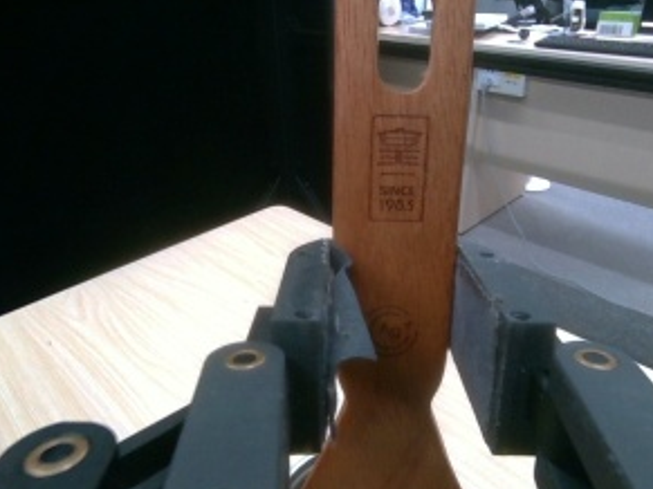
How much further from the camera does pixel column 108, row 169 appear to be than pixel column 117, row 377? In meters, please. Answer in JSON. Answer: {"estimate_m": 0.665}
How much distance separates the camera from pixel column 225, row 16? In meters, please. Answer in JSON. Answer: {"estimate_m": 1.227}
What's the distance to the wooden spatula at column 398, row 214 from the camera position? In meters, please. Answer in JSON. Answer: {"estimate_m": 0.094}
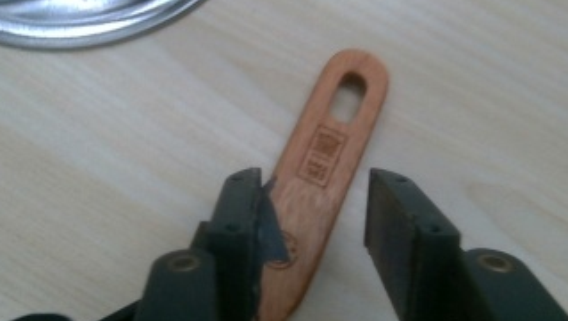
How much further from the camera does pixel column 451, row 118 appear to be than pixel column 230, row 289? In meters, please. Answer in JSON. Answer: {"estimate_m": 0.080}
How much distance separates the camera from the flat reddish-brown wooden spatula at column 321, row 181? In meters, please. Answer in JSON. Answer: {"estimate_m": 0.138}
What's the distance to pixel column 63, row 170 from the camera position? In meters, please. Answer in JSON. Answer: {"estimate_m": 0.133}
